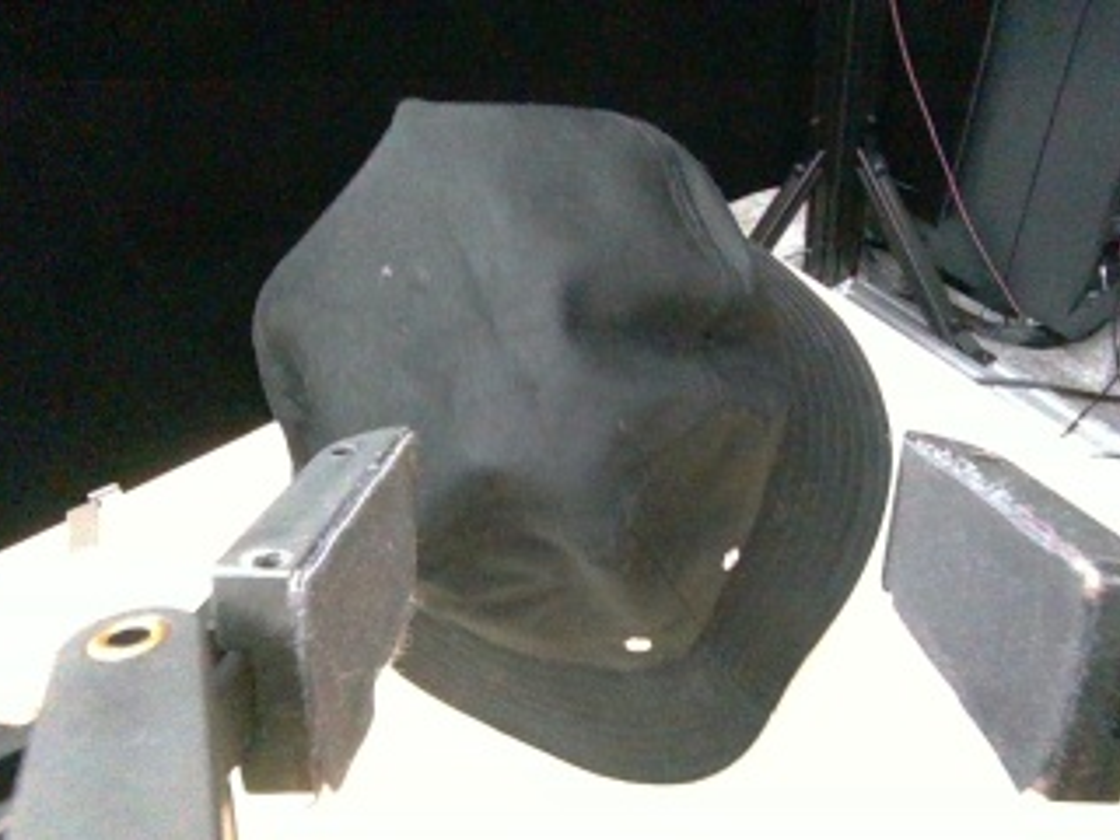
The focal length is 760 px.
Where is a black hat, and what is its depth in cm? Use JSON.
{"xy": [572, 421], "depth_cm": 19.5}
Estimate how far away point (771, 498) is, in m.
0.28
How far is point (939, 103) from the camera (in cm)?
127.0
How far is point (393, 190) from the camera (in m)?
0.22
